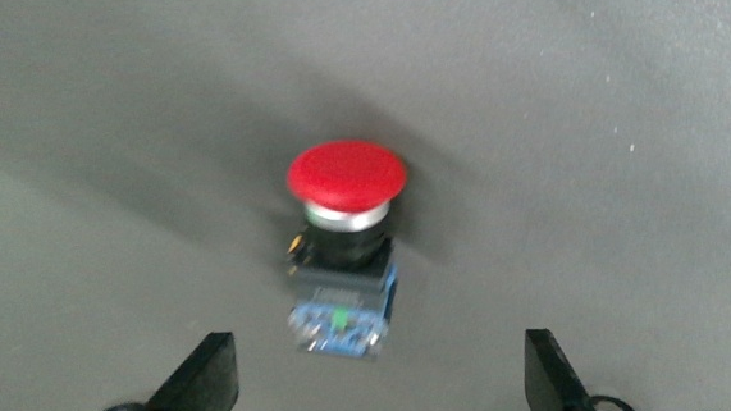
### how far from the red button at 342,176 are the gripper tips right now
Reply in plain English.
The Euclidean distance from the gripper fingertips to the red button at 342,176 is 6 centimeters.

